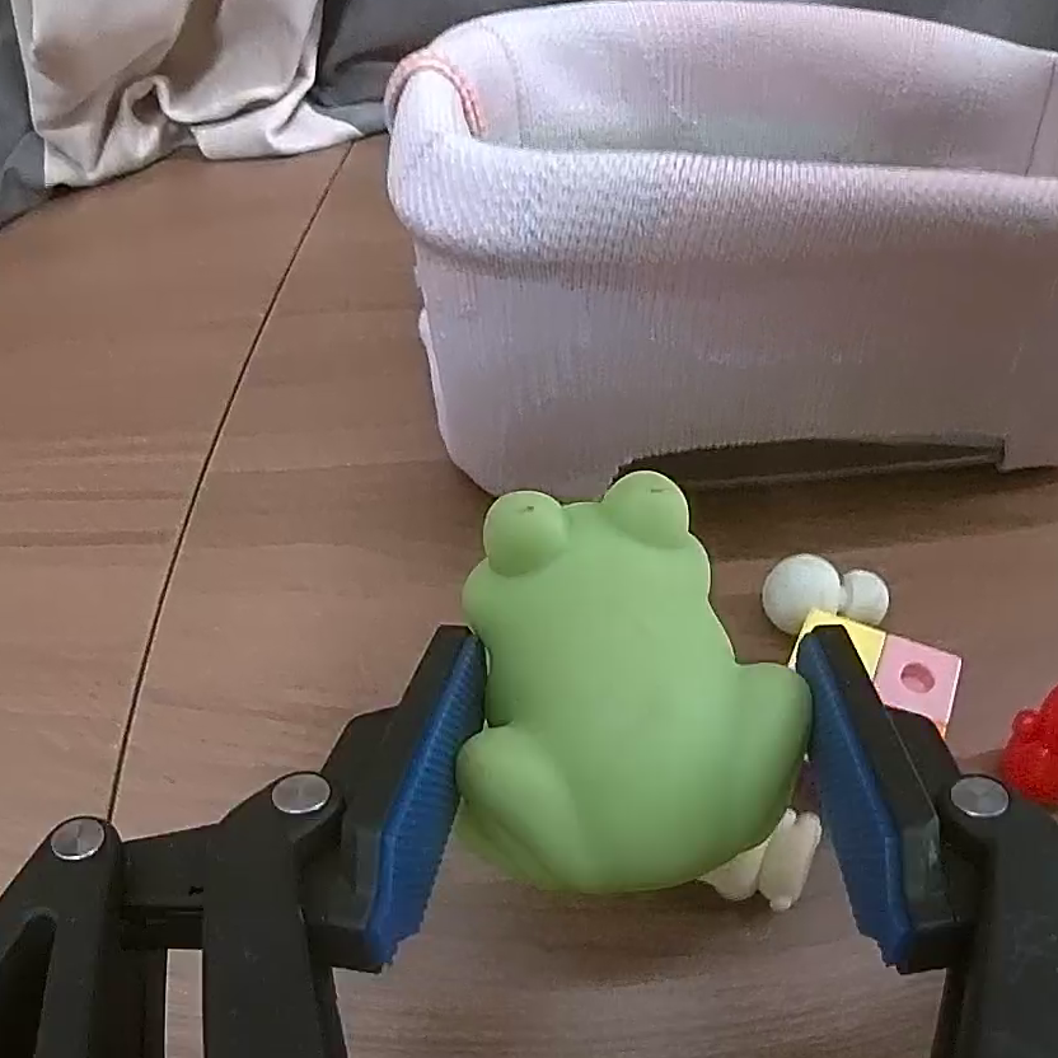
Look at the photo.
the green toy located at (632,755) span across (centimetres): 4.5
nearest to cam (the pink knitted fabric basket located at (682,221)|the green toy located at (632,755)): green toy
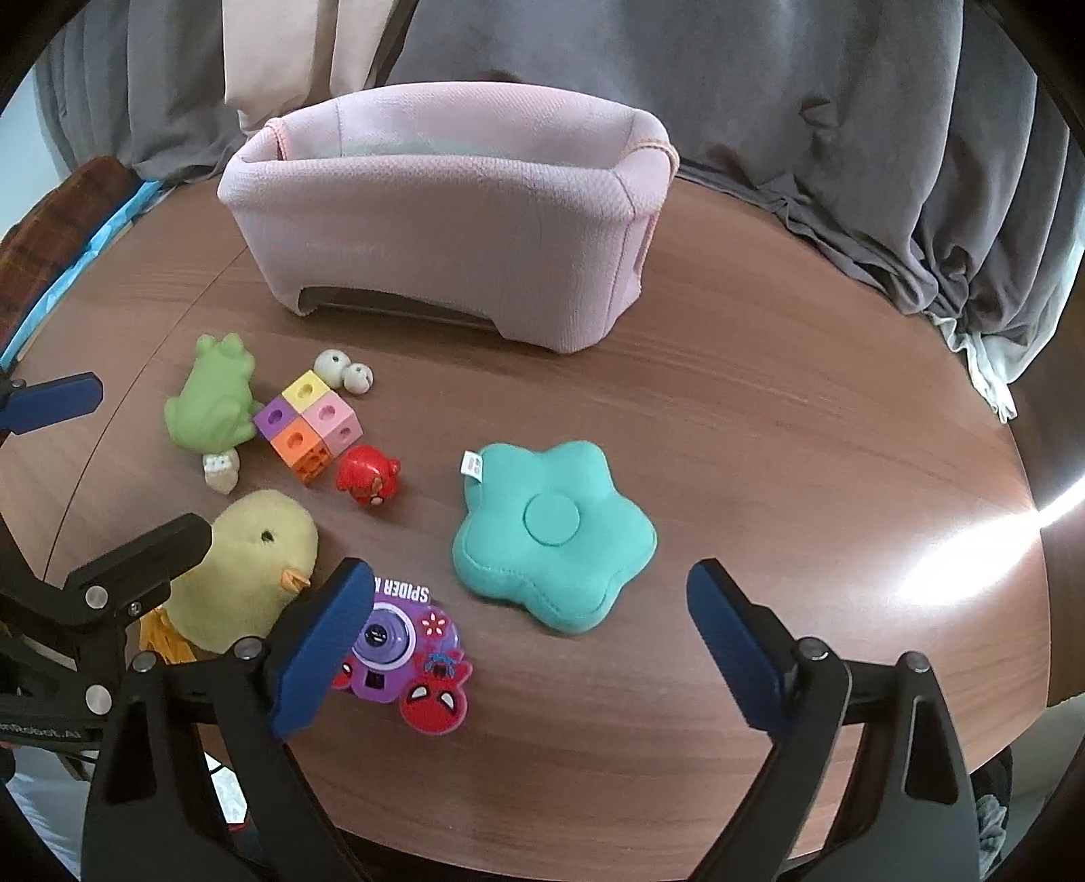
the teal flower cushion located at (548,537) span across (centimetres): 7.6
